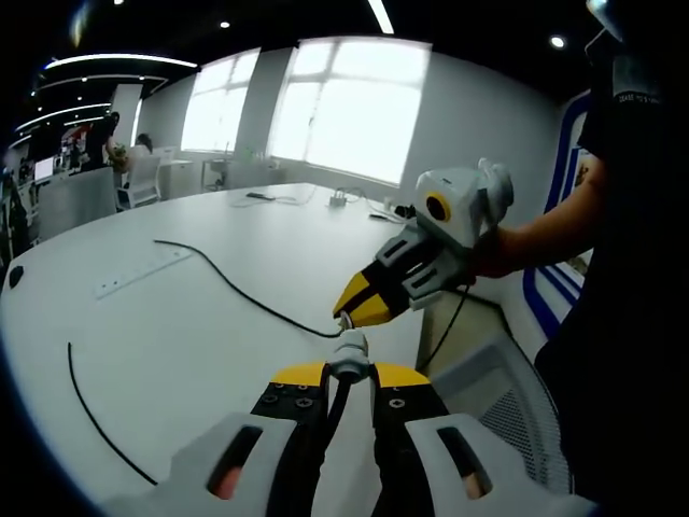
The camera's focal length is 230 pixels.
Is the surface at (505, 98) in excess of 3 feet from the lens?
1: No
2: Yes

2: Yes

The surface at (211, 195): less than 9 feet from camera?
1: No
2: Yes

2: Yes

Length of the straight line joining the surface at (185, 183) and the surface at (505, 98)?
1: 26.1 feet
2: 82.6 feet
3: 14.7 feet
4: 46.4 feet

3: 14.7 feet

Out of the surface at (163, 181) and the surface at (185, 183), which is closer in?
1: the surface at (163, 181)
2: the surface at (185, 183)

1: the surface at (163, 181)

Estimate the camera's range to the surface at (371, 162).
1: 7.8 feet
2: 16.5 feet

1: 7.8 feet

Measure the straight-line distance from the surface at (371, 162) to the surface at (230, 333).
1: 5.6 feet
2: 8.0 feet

2: 8.0 feet

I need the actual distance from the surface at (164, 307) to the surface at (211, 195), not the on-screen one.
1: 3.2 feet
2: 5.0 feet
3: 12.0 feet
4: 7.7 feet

1: 3.2 feet

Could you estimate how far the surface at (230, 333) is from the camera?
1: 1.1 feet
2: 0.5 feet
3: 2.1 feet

1: 1.1 feet

